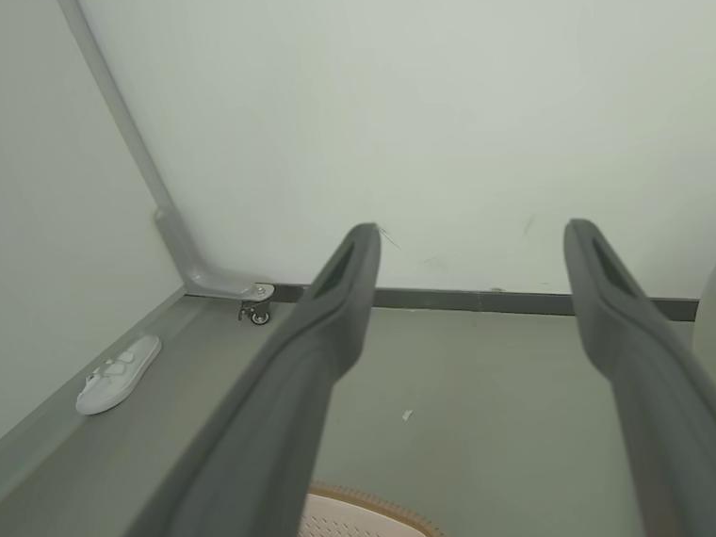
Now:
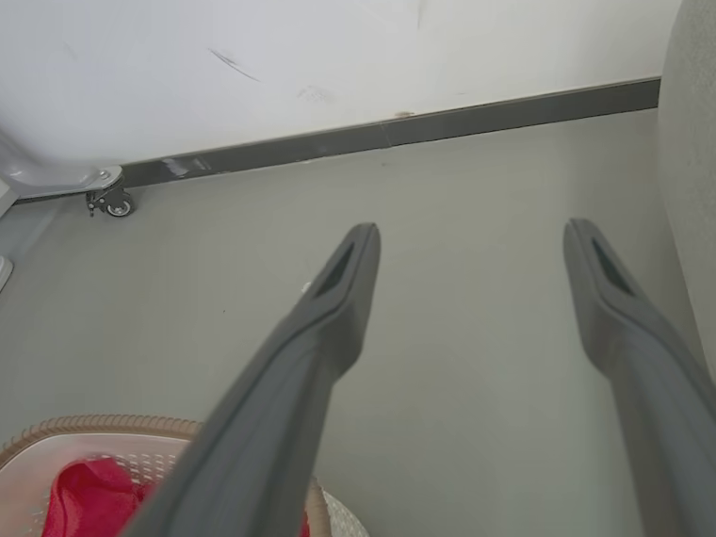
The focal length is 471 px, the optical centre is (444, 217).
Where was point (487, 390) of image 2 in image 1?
[546, 526]
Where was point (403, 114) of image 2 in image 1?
[496, 289]
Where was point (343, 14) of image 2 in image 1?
[473, 218]
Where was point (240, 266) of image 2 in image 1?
[353, 385]
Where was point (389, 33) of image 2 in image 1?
[502, 235]
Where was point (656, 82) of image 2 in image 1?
[697, 301]
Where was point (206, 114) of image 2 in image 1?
hidden
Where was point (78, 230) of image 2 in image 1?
[220, 328]
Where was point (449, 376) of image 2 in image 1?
[516, 508]
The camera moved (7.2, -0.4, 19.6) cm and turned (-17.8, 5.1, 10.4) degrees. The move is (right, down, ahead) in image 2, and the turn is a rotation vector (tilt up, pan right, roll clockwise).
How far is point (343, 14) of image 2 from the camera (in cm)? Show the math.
Same point in image 1: (473, 218)
Lens distortion: small
With the camera's turn undone = (473, 218) rotated by (17.8, -5.1, -10.4) degrees = (417, 66)
Disparity in x = 417 - 343 = 74 px
Pixels from centre = 417 - 444 = -27 px
Depth = (focal length × move right - pixels from centre × move ahead) / disparity = (471 × 7.2 - (-27) × 19.6) / 74 = (3391.2 - (-529.2)) / 74 = 3920.4 / 74 = 53.0 cm
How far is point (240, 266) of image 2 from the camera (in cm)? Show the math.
Same point in image 1: (353, 385)
Lens distortion: small
With the camera's turn undone = (353, 385) rotated by (17.8, -5.1, -10.4) degrees = (334, 251)
Disparity in x = 334 - 240 = 94 px
Pixels from centre = 334 - 444 = -110 px
Depth = (focal length × move right - pixels from centre × move ahead) / disparity = (471 × 7.2 - (-110) × 19.6) / 94 = (3391.2 - (-2156)) / 94 = 5547.2 / 94 = 59.0 cm
